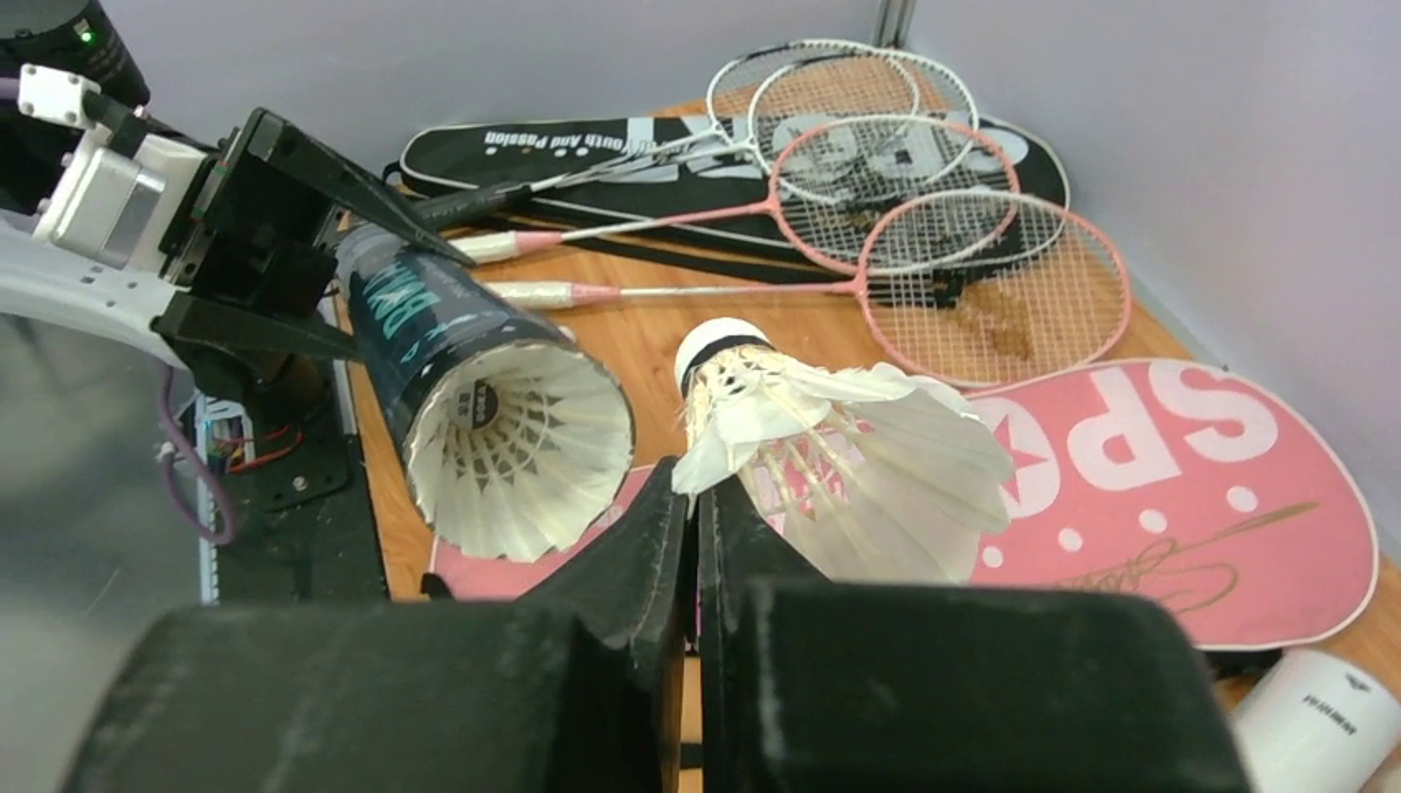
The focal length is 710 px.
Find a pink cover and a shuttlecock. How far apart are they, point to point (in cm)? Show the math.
Pink cover: at (1183, 499), depth ≈ 54.0 cm
Shuttlecock: at (790, 420), depth ≈ 12.6 cm
Offset in the image plane ≈ 36.8 cm
Depth offset = 54.0 - 12.6 = 41.4 cm
Distance = sqrt(offset in the image plane^2 + depth offset^2) = sqrt(36.8^2 + 41.4^2) = 55.4 cm
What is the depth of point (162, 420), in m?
0.599
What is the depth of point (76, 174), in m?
0.266
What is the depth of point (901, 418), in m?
0.136
